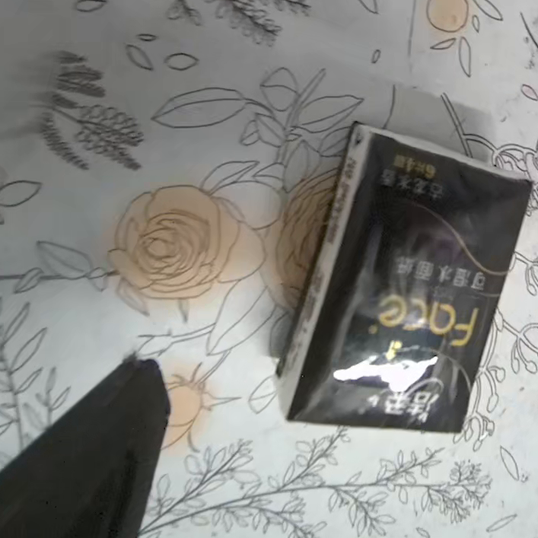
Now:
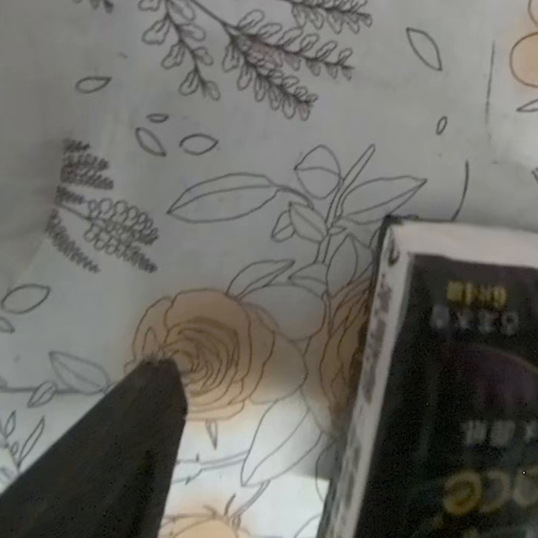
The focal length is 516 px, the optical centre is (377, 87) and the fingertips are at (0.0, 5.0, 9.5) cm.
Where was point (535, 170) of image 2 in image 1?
[442, 94]
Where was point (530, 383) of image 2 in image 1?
[448, 237]
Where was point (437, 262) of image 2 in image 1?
[389, 142]
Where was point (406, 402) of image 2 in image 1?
[359, 239]
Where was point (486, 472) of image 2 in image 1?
[410, 298]
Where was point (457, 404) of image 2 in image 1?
[394, 244]
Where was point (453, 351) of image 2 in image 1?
[394, 205]
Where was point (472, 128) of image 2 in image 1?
[398, 60]
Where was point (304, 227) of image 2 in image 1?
[266, 134]
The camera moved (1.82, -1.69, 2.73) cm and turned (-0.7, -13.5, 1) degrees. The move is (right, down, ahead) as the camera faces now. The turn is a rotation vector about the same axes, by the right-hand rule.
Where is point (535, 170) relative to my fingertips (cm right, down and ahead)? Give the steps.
Match in image 1: (442, 94)
Lens distortion: small
Corrected for the turn = (442, 94) rotated by (0.7, 13.5, -1) degrees = (572, 86)
Shift in y = 86 - 170 = -84 px
Pixels from centre = 86 - 87 = -1 px
Depth = (focal length * move down - pixels from centre * move ahead) / shift = (516 * (-1.69) - (-1) * 2.73) / (-84) = (-872.04 - (-2.73)) / (-84) = -869.31 / (-84) = 10.3 cm
Right of the camera = (x - centre x) * depth / focal length = (535 - 377) * 10.3 / 516 = 3.2 cm
Down from the camera = (y - centre y) * depth / focal length = (170 - 87) * 10.3 / 516 = 1.7 cm
Offset = (right, down, depth) - fingertips = (3.2, 1.7, 10.3) - (0.0, 5.0, 9.5) = (3.2, -3.3, 0.8) cm
Would closing now pinch that exact spot? no
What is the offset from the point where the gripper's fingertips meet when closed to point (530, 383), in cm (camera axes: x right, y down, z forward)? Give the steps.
Match in image 1: (448, 237)
Lens distortion: small
Corrected for the turn = (448, 237) rotated by (0.7, 13.5, -1) degrees = (581, 237)
Shift in y = 237 - 383 = -146 px
Pixels from centre = 237 - 87 = 150 px
Depth = (focal length * move down - pixels from centre * move ahead) / shift = (516 * (-1.69) - 150 * 2.73) / (-146) = (-872.04 - 409.5) / (-146) = -1281.54 / (-146) = 8.8 cm
Right of the camera ~ 2.6 cm
Down from the camera ~ 4.7 cm
Offset = (right, down, depth) - fingertips = (2.6, 4.7, 8.8) - (0.0, 5.0, 9.5) = (2.6, -0.3, -0.7) cm
Would closing now pinch that exact spot? maybe
